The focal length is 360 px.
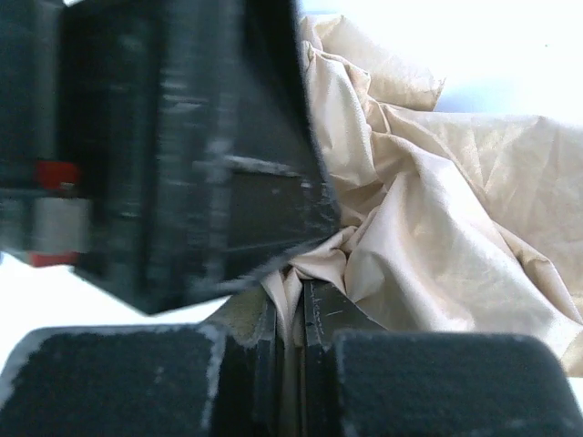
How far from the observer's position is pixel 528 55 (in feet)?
0.524

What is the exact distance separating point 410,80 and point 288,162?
95mm

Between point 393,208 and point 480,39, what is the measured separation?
0.096 m

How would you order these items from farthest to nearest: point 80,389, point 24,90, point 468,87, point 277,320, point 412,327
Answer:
point 468,87, point 412,327, point 277,320, point 24,90, point 80,389

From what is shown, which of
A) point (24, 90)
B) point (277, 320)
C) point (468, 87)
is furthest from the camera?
point (468, 87)

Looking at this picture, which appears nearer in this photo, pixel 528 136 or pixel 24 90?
pixel 24 90

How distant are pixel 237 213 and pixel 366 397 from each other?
51 millimetres

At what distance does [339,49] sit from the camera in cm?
15.9

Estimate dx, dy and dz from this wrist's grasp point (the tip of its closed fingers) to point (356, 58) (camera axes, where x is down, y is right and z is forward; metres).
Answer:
(-0.089, 0.028, 0.008)

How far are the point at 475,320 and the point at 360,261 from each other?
44 mm

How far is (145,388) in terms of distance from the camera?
3.1 cm

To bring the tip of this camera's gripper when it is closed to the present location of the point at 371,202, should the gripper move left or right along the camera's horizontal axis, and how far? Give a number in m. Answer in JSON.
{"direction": "right", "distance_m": 0.031}

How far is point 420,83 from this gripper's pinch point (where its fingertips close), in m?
0.095

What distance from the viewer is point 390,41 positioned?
0.160 metres

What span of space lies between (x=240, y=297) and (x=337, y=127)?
7.7cm

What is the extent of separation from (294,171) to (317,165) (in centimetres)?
1.3

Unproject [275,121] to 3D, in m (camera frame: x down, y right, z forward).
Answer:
(-0.023, -0.005, 0.083)

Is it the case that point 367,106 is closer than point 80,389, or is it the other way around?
point 80,389

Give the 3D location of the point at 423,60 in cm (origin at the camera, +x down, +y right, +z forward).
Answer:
(-7.3, 5.8, 16.0)

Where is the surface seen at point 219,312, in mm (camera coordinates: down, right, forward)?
(23, -19, 87)

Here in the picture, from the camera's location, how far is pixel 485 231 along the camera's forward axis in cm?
13.1

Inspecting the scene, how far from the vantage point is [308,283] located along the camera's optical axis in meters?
0.107

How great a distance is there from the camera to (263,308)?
0.292ft

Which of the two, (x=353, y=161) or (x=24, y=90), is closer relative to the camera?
(x=24, y=90)

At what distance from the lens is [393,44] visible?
160 millimetres

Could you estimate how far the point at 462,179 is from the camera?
5.35 inches
